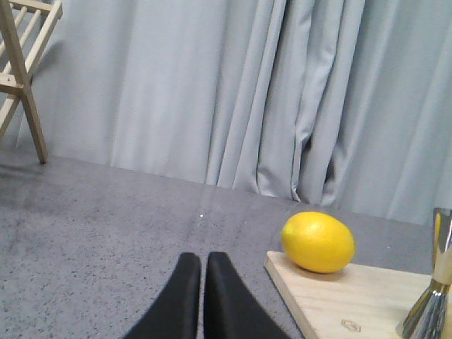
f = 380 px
fingertip-to-lemon near column 318, row 242 distance: 311 mm
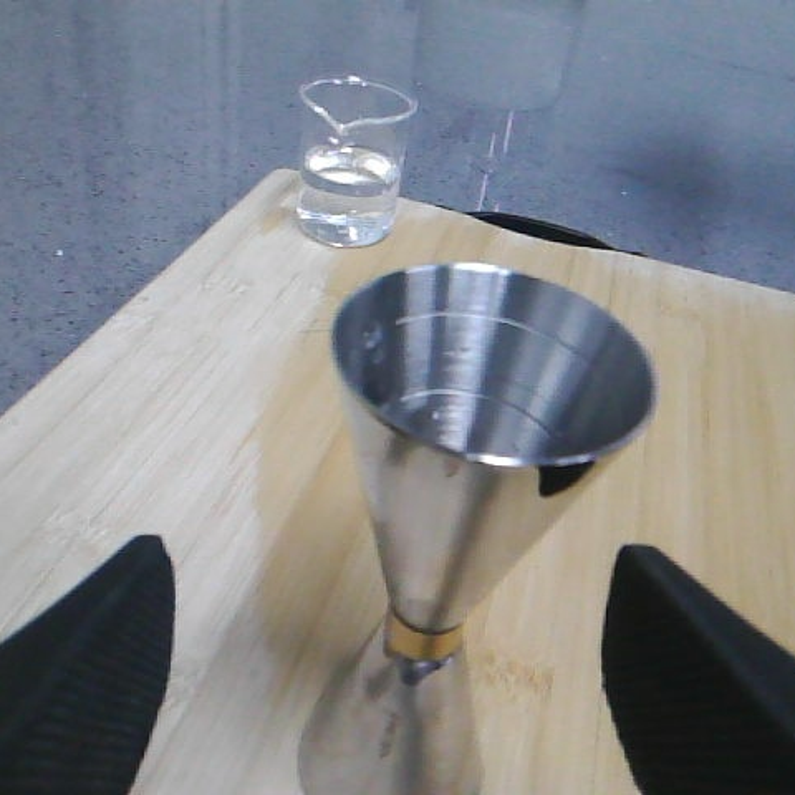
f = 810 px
fingertip-to-jigger near column 492, row 385 distance: 42 mm
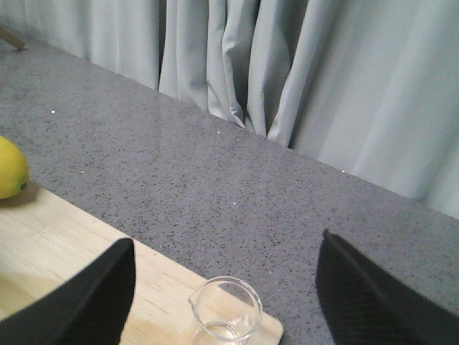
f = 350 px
fingertip-to-lemon near column 13, row 163 distance: 320 mm
